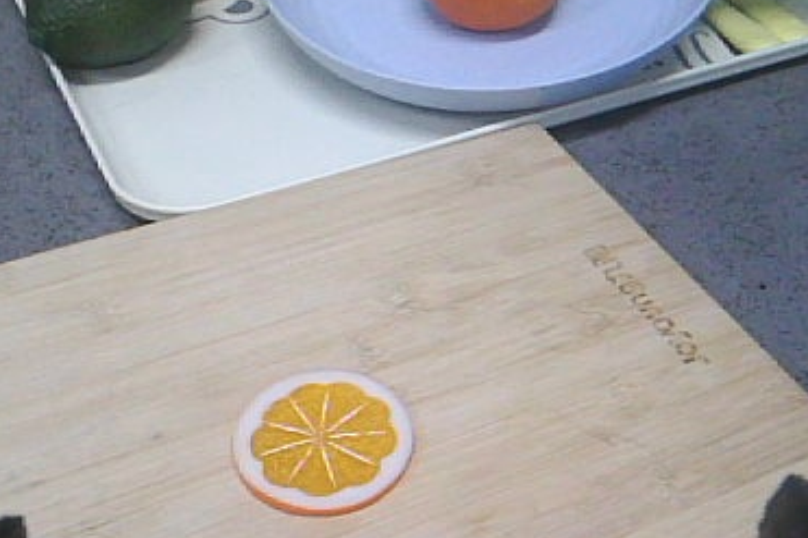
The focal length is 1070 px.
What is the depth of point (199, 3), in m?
0.569
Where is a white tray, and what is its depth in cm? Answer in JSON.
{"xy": [214, 123], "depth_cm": 49.0}
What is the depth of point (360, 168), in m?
0.447
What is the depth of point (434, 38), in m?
0.543
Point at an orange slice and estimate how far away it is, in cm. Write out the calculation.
Position in the image: (325, 441)
Opposite edges: (234, 443), (412, 443)
Span in the image = 412 − 234 = 178 px
Real span ≈ 5.7 cm
Distance = focal length × real span / span in the image = 1070 × 5.7 / 178 = 34.3 cm
